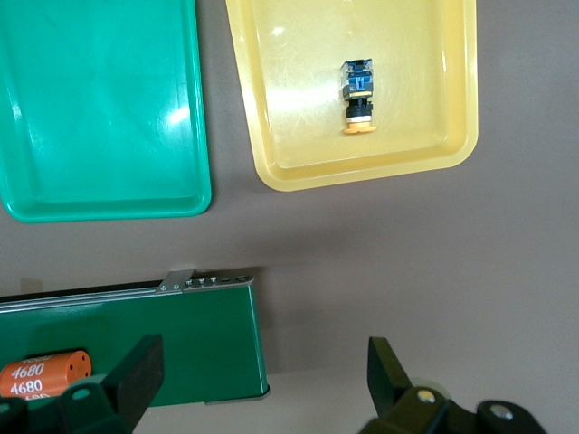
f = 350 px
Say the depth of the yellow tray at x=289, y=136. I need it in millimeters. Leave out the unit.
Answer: 431
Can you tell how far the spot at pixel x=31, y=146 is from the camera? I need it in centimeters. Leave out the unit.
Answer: 42.9
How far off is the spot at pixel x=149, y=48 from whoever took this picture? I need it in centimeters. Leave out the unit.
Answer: 40.5
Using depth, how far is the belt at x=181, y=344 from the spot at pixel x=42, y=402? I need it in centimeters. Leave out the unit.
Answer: 18.2
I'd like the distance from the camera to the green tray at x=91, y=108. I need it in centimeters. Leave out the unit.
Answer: 42.0
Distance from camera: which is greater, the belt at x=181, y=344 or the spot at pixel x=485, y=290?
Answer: spot at pixel x=485, y=290
